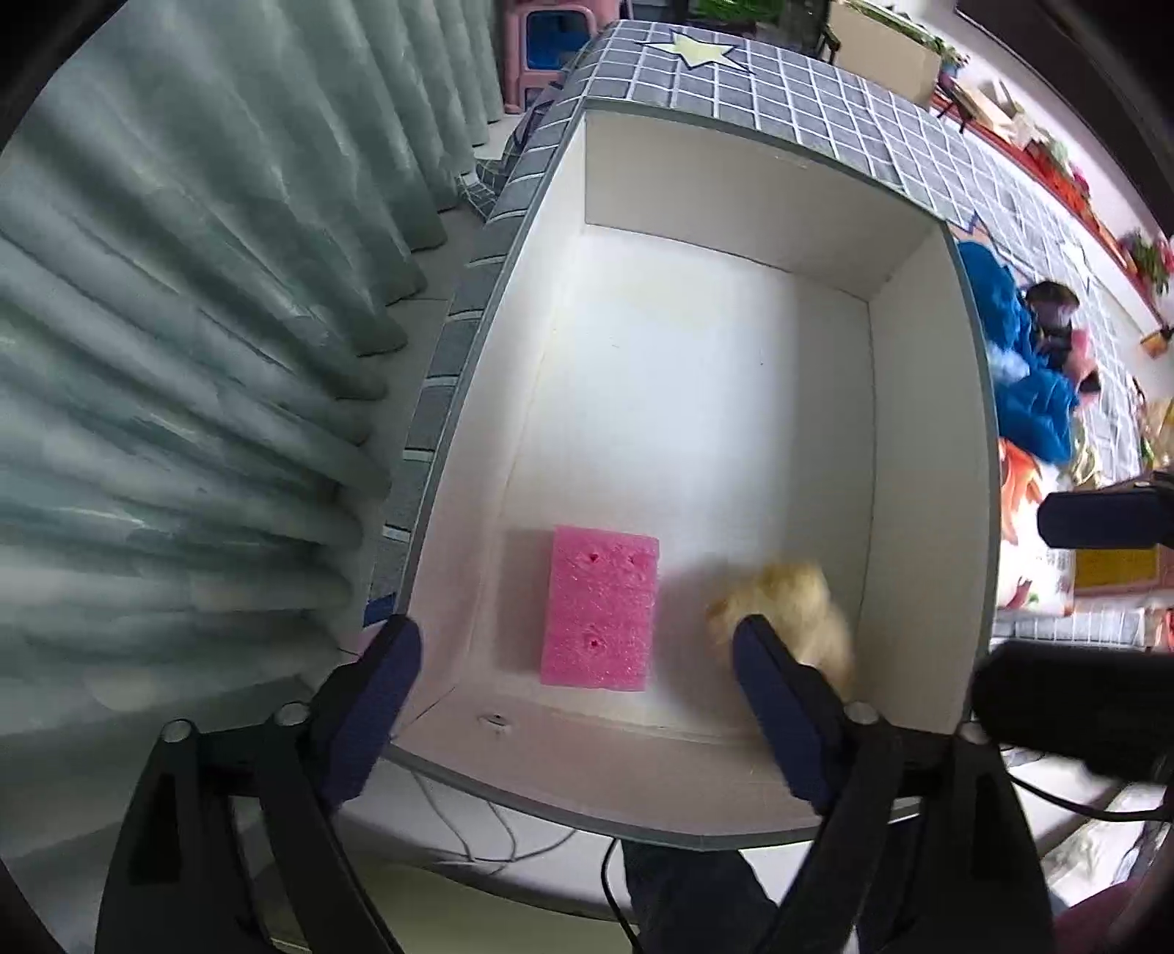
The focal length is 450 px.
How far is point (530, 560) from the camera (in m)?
0.211
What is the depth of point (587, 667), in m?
0.180
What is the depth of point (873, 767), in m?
0.055
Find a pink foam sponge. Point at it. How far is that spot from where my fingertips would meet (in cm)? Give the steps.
Where the fingertips would meet: pixel (575, 618), depth ~ 13.1 cm
Pink foam sponge: pixel (601, 604), depth ~ 18.5 cm
Forward = object depth - fingertip depth = 18.5 - 13.1 = 5.4 cm
Right of the fingertips ~ 1.1 cm
Down from the fingertips ~ 0.8 cm
Distance = sqrt(forward**2 + right**2 + down**2) = sqrt(5.4**2 + 1.1**2 + 0.8**2) = 5.6 cm
